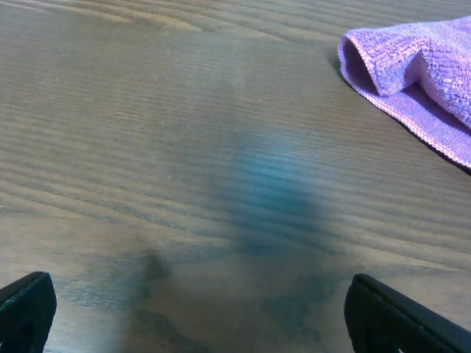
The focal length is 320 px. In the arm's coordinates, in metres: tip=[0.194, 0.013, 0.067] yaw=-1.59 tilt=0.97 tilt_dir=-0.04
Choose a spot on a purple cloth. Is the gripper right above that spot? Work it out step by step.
Purple cloth: at (427, 69)
Where the gripper would land: (188, 317)
Offset right in the image ~ 0.162 m
Offset up in the image ~ 0.159 m
Image right, in the arm's axes = (cos(yaw), sin(yaw)) = (cos(-1.59), sin(-1.59)) = (-0.019, -1.000)
Image up, in the arm's axes = (-sin(yaw), cos(yaw)) = (1.000, -0.019)
Move = offset right * image right + offset up * image up = 0.162 * (-0.019, -1.000) + 0.159 * (1.000, -0.019) = (0.156, -0.165) m
New position = tip + move = (0.194, 0.013) + (0.156, -0.165) = (0.350, -0.152) m
Length of the move = sqrt(0.156**2 + (-0.165)**2) = 0.227 m
Lined up (within 0.02 m)? 0.227 >= 0.02, so no
